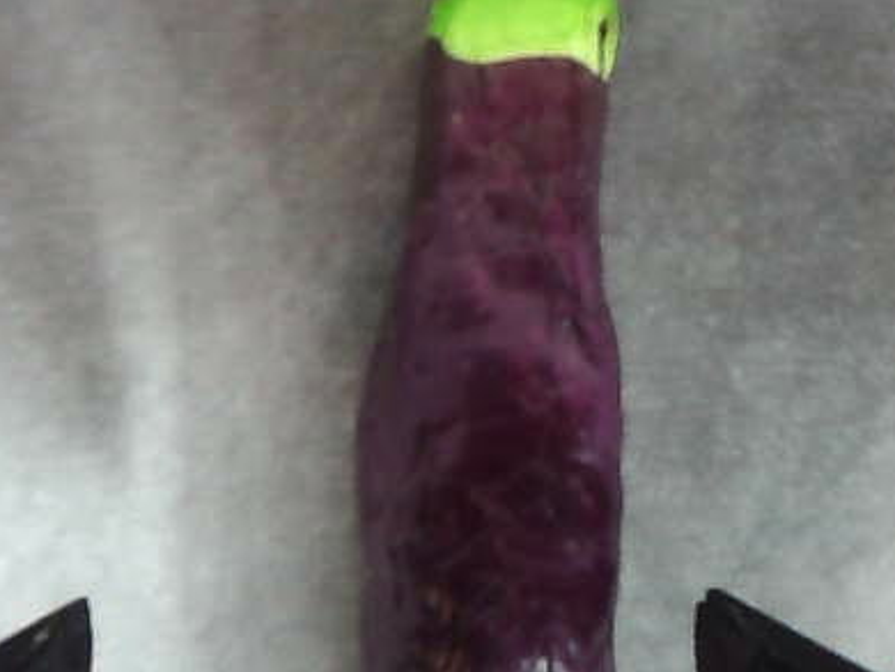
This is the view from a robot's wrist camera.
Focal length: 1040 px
| gripper-frame in-plane TCP move to the purple eggplant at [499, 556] | right by 12 mm and up by 14 mm |
